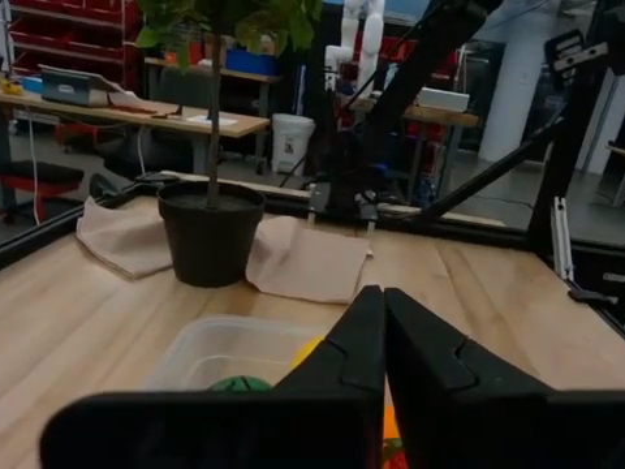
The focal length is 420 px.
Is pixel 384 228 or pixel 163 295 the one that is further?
pixel 384 228

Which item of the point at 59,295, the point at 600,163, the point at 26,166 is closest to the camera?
the point at 59,295

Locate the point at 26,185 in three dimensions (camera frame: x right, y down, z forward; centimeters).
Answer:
(-163.0, -27.9, 253.7)

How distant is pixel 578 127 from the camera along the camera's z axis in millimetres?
663

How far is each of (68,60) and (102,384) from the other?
5175 millimetres

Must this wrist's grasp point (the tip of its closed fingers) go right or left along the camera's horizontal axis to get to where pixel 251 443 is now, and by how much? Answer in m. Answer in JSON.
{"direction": "left", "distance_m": 0.024}

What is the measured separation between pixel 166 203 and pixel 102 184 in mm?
323

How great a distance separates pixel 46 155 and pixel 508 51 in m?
4.863

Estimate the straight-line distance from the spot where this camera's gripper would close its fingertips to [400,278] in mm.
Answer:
483

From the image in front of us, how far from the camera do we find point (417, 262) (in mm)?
636

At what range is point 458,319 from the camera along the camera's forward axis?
488 millimetres

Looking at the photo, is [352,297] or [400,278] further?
[400,278]

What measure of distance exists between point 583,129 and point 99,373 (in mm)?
751

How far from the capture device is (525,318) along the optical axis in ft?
1.676

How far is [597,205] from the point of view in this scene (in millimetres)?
4873

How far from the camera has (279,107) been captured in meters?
4.377

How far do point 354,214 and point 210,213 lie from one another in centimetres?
35.7

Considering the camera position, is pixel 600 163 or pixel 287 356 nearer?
pixel 287 356

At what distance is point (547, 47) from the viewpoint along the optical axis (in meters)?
0.419

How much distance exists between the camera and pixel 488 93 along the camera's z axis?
16.266 ft

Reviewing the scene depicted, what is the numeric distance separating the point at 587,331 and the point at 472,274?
171mm

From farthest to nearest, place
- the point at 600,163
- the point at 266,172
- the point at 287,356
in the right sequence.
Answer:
the point at 600,163 → the point at 266,172 → the point at 287,356

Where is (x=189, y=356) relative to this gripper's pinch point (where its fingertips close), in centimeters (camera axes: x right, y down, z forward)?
(-9.2, 5.3, 15.2)

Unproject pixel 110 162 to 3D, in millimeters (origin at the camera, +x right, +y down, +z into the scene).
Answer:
(-1277, -458, 2779)

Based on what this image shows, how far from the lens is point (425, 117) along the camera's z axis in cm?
240.3

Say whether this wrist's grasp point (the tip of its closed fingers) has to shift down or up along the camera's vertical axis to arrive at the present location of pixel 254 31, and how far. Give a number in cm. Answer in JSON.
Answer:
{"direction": "up", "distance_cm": 22.6}

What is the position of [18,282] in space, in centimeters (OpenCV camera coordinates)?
(-30.3, 5.0, 45.9)
